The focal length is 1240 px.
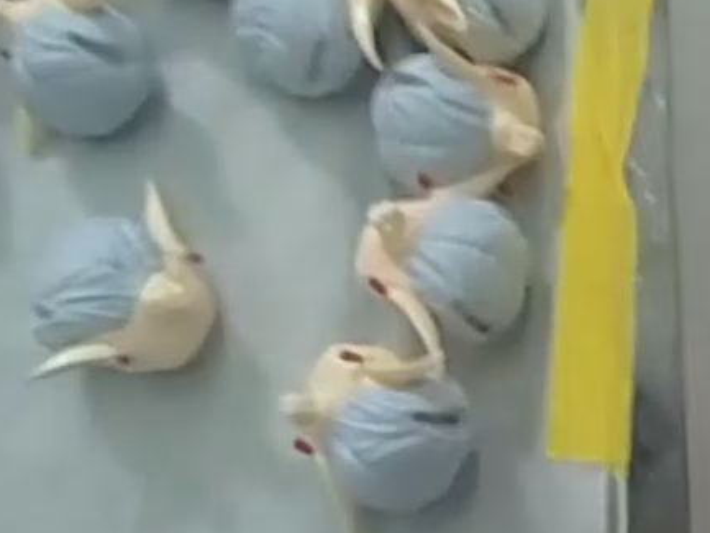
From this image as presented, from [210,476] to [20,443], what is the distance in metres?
0.032

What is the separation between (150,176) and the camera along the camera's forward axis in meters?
0.228

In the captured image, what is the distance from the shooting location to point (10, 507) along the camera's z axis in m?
0.214

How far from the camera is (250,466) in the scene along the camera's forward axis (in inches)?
8.45

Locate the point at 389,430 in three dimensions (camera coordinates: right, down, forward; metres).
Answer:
(0.006, 0.025, 0.193)

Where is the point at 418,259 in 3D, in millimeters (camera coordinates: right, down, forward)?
(10, -1, 201)

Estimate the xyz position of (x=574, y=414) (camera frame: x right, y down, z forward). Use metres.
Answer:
(0.035, 0.024, 0.198)

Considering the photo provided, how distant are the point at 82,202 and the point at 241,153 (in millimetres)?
29

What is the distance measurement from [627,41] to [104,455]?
0.369 feet

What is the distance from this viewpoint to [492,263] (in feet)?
0.652

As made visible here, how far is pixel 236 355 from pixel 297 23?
57 millimetres

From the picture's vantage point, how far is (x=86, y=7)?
0.213 meters

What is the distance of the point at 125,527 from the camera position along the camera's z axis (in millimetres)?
213

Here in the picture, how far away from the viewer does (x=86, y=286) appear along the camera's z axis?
0.200m

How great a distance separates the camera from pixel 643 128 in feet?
0.669

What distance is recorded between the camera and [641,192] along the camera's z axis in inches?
7.91
